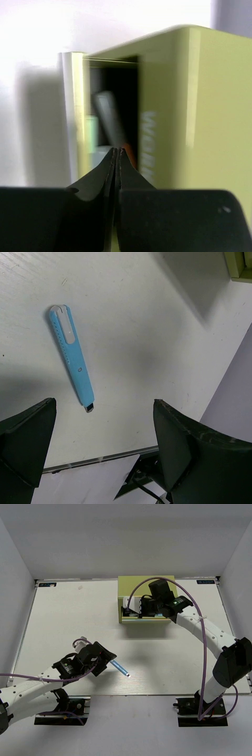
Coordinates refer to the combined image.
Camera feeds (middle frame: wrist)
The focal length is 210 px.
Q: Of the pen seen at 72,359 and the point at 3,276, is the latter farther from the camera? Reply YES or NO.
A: NO
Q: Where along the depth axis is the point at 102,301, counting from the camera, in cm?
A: Around 20.7 cm
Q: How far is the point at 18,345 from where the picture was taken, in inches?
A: Around 6.4 in
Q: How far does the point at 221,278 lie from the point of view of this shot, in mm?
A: Around 386 mm
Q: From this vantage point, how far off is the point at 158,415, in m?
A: Around 0.131 m
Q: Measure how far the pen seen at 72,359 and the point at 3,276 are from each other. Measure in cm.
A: Around 8.6 cm
